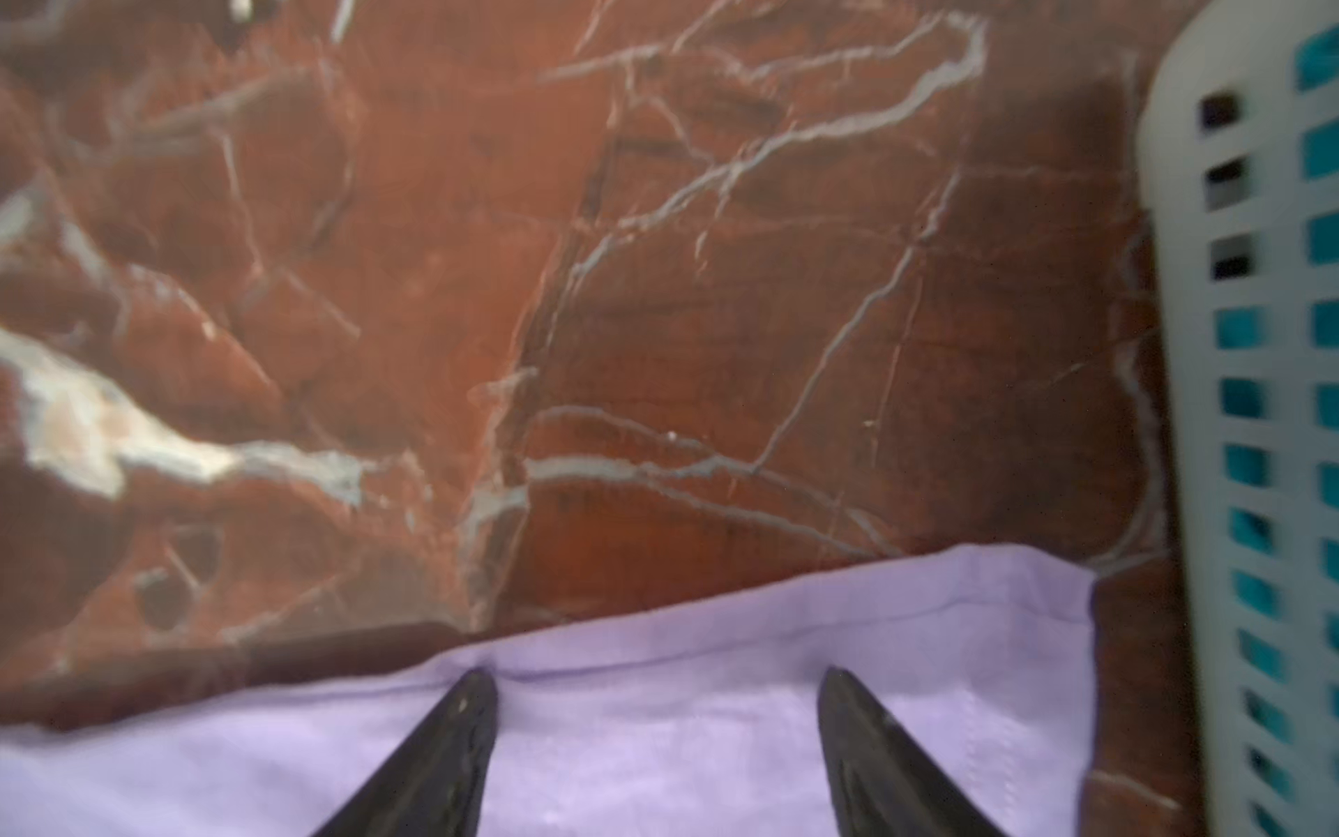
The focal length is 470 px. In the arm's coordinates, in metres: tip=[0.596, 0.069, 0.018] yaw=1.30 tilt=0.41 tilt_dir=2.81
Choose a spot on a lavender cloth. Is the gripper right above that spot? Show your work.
Lavender cloth: at (657, 710)
Going straight down, the gripper lands at: (646, 678)
Error right in the image ≈ 0.002 m
Error up in the image ≈ -0.006 m
Image right, in the arm's axes = (cos(yaw), sin(yaw)) = (cos(1.30), sin(1.30)) = (0.267, 0.964)
Image up, in the arm's axes = (-sin(yaw), cos(yaw)) = (-0.964, 0.267)
Move = error right · image right + error up · image up = 0.002 · (0.267, 0.964) + (-0.006) · (-0.964, 0.267) = (0.006, 0.000) m
Goal = tip + move = (0.596, 0.069) + (0.006, 0.000) = (0.602, 0.069) m
Length of the move = √(0.006² + 0.000²) = 0.006 m
Lined up (within 0.02 m)? 0.006 < 0.02, so yes
